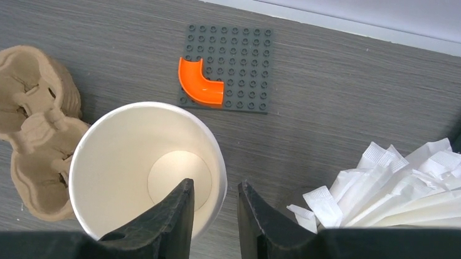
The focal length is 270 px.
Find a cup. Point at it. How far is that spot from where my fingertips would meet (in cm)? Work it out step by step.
Where the fingertips would meet: at (214, 187), depth ≈ 14.9 cm
Cup: at (148, 147), depth ≈ 19.7 cm
Forward = object depth − fingertip depth = 19.7 − 14.9 = 4.8 cm
Right of the fingertips ≈ -4.9 cm
Down from the fingertips ≈ -2.3 cm
Straight-line distance = √(forward² + right² + down²) = √(4.8² + (-4.9)² + (-2.3)²) = 7.2 cm
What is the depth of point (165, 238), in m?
0.073
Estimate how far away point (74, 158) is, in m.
0.151
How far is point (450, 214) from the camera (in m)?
0.172
